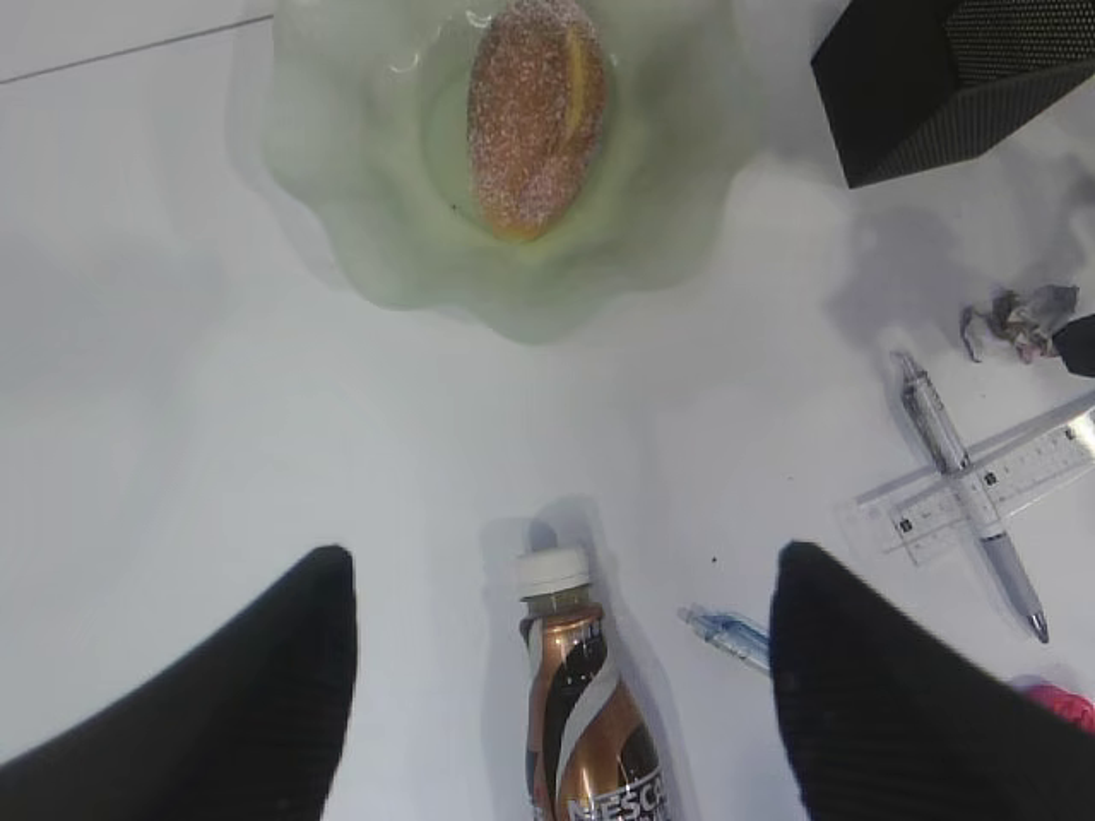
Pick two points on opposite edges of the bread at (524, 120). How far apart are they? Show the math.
Real size: about 5.8 cm
Opposite edges: (469, 120), (601, 120)
Size in pixels = 601 - 469 = 132 px
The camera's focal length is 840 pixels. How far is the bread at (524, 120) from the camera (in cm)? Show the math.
Distance = focal length * real size / size in pixels = 840 * 5.8 / 132 = 36.9 cm
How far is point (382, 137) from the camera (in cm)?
41.6
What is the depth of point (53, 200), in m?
0.411
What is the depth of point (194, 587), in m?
0.391
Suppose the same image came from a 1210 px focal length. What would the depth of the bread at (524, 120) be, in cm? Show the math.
Distance = focal length * real size / size in pixels = 1210 * 5.8 / 132 = 53.2 cm
